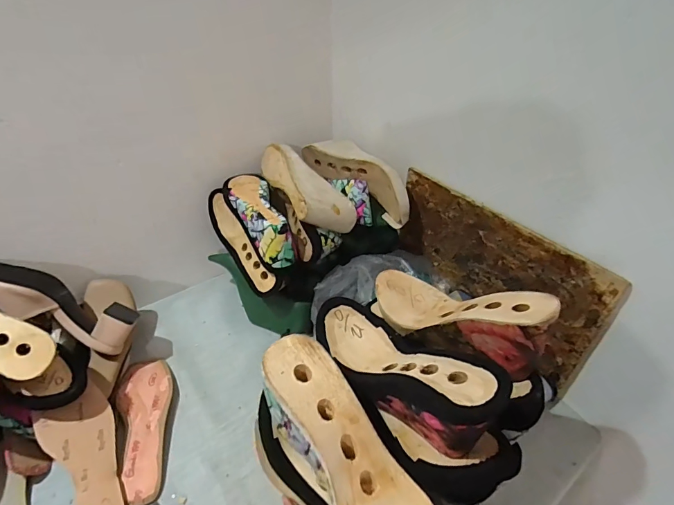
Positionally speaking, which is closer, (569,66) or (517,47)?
(569,66)

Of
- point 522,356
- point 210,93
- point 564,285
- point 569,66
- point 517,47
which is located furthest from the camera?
point 210,93

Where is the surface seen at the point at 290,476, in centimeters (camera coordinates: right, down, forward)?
(-4.3, 20.8, 37.5)

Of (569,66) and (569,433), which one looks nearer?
(569,66)

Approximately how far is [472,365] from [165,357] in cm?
56.1

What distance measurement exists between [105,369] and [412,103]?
649 millimetres

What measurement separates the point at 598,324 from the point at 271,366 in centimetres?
44.0

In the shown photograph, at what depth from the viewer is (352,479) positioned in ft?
1.078

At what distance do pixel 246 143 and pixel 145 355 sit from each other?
0.454 meters

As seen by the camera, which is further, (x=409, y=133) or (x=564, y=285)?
(x=409, y=133)

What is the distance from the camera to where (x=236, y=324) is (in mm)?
760

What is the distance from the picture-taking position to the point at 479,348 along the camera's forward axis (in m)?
0.409

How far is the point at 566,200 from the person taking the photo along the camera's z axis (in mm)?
520

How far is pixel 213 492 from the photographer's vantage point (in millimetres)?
541

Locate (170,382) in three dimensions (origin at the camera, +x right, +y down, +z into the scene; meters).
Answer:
(-0.269, 0.210, 0.653)

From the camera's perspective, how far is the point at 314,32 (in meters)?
0.766

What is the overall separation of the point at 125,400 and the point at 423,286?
0.482 m

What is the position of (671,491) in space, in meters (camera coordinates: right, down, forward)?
(0.481, 0.344, 0.581)

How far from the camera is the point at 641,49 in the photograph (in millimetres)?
354

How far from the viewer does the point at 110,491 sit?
0.510m

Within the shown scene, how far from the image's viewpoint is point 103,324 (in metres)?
0.619

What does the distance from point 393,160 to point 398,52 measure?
17.9 cm

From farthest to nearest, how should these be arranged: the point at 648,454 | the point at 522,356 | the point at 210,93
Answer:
1. the point at 210,93
2. the point at 648,454
3. the point at 522,356
